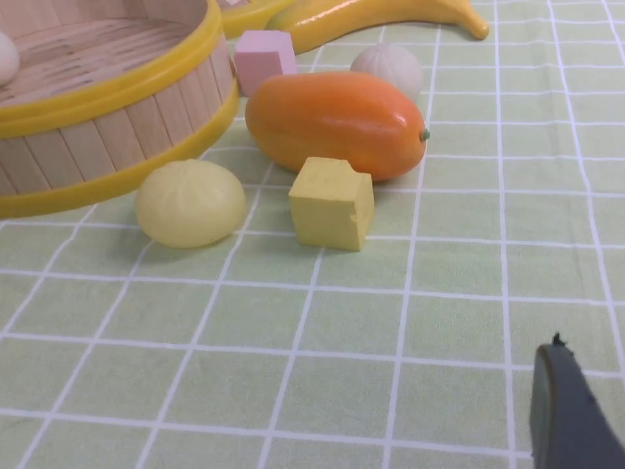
1. How wide do my fingers need to spread to hold the yellow bun, in cm? Digits only.
5.6
2. Depth estimate for the yellow bun, please. I need it in cm. Digits only.
30.6
